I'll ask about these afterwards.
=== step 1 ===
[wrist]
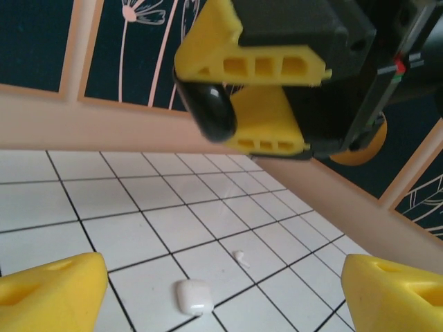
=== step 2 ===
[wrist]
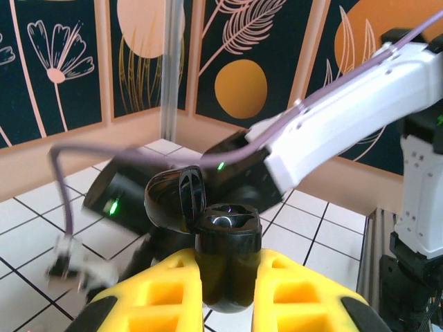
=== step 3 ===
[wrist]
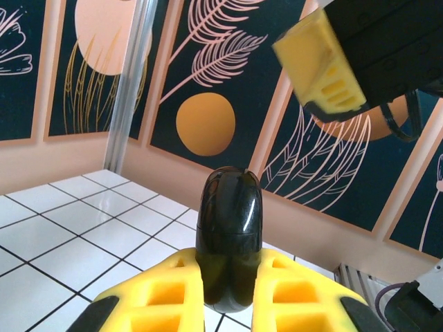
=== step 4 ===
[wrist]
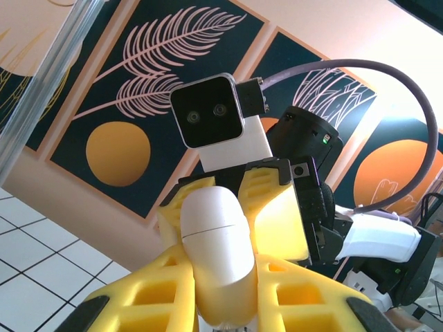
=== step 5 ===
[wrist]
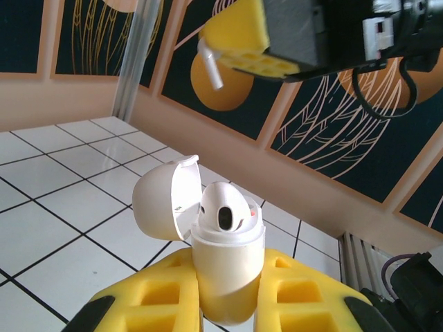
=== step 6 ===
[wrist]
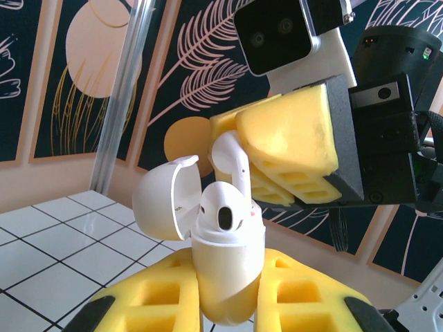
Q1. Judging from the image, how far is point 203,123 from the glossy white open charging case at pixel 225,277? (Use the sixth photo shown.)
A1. 0.714 metres

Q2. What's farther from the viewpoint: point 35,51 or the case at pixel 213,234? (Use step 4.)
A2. point 35,51

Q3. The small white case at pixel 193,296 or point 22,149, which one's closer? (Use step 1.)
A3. the small white case at pixel 193,296

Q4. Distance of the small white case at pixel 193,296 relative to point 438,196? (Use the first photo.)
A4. 0.623 metres

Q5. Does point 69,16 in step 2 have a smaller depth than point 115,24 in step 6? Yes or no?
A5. yes

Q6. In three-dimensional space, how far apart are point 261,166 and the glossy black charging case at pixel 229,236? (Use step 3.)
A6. 0.677 metres

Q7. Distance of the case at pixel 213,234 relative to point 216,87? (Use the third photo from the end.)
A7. 0.117 metres

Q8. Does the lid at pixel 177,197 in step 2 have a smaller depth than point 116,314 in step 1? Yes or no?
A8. yes

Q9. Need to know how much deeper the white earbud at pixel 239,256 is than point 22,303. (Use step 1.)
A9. 0.398 metres

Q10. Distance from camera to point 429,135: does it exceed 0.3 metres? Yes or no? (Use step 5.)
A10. yes

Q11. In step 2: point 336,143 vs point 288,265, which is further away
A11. point 336,143

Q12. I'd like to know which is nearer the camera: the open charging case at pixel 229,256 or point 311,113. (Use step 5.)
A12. the open charging case at pixel 229,256

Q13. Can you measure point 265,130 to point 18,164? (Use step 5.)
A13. 0.540 metres

